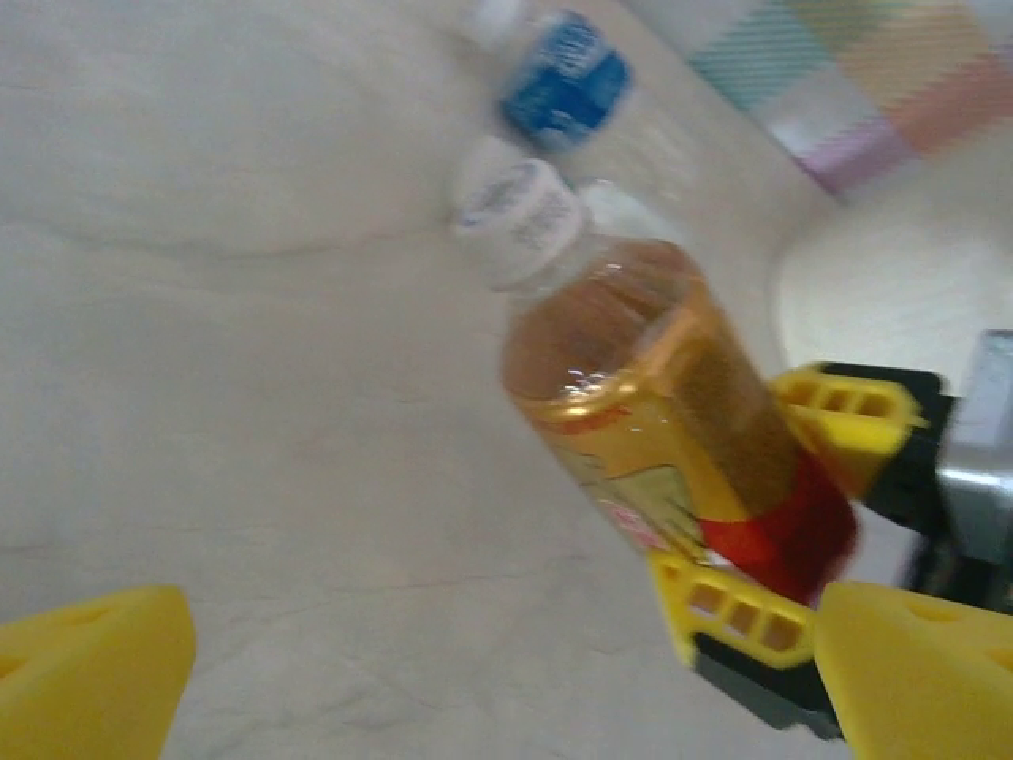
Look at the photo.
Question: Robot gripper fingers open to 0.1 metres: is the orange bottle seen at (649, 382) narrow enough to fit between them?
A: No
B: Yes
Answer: B

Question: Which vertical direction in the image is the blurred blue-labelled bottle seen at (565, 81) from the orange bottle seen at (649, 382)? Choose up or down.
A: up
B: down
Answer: A

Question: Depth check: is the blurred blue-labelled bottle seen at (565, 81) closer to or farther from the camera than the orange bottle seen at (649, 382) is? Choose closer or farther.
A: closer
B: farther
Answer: B

